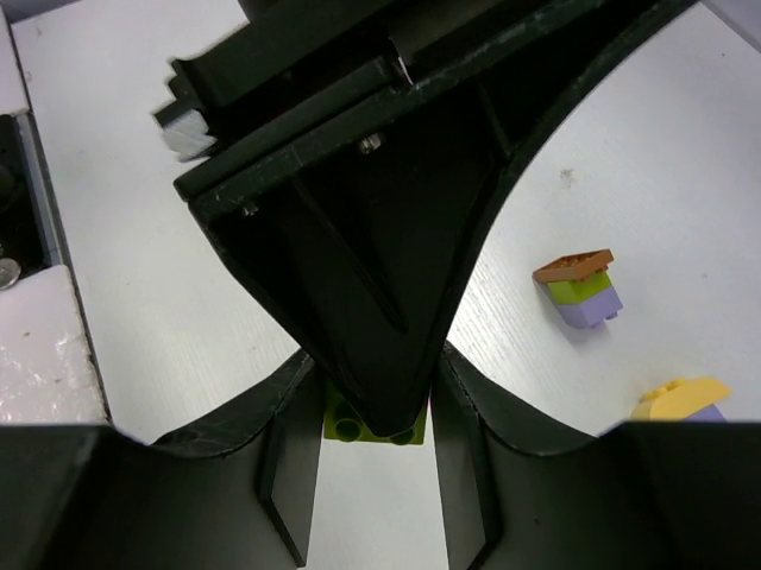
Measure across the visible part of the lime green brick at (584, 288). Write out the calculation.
Real span ≈ 4.3 cm
Endpoints: (552, 295), (610, 283)
Span in the image = √((610 − 552)² + (295 − 283)²) = 59 px
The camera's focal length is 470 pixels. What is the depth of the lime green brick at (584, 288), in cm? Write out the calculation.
Depth = focal length × real span / span in the image = 470 × 4.3 / 59 = 34.3 cm
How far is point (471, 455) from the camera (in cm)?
7.1
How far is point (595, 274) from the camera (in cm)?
34.1
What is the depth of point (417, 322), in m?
0.113
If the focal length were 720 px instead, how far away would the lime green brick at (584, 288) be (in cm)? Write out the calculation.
Depth = focal length × real span / span in the image = 720 × 4.3 / 59 = 52.5 cm
